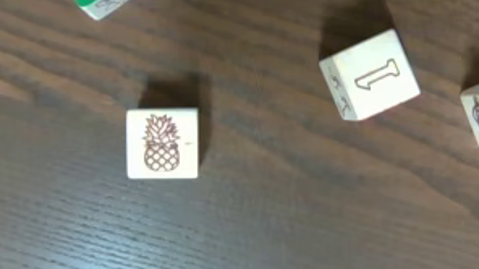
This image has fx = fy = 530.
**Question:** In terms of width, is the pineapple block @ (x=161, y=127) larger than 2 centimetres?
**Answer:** Yes.

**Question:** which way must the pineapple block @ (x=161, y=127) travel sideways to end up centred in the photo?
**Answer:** right

